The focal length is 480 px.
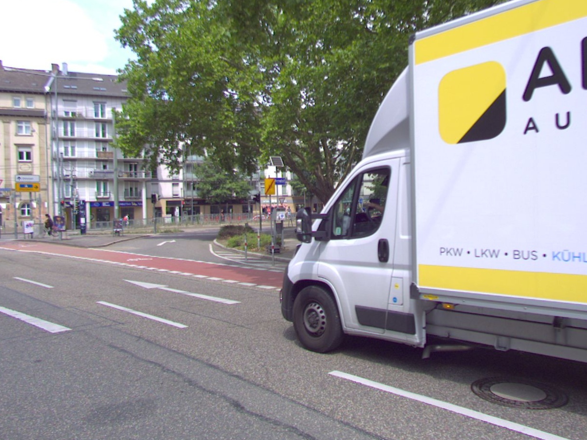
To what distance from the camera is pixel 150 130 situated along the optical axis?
97.7 feet

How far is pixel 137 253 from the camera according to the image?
21.6 m

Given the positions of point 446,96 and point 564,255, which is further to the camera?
point 446,96

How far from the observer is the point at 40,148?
68.6m

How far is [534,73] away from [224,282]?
29.2ft

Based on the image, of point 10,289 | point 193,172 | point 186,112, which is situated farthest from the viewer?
point 193,172

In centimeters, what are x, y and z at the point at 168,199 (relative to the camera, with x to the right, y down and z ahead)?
(-1960, -328, 7806)

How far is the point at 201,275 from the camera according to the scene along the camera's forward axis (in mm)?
12818

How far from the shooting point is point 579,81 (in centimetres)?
307

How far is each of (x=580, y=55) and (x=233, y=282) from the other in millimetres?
9141

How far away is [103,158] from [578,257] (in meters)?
74.2

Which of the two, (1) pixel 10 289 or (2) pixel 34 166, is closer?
(1) pixel 10 289

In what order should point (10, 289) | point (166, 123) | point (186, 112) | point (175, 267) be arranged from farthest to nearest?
point (186, 112), point (166, 123), point (175, 267), point (10, 289)

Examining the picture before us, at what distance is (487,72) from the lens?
357 cm

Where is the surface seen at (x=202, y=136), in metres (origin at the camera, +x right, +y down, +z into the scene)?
(-6.24, -5.65, 33.92)

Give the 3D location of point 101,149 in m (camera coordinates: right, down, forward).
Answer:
(-27.53, -9.90, 71.41)

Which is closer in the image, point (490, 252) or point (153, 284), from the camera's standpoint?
point (490, 252)

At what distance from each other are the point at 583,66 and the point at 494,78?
706 millimetres

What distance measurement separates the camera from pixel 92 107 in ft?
233

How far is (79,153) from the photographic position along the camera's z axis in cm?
7034

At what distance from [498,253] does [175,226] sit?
170 ft

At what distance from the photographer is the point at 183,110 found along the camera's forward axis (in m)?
28.4

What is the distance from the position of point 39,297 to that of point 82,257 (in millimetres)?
10316
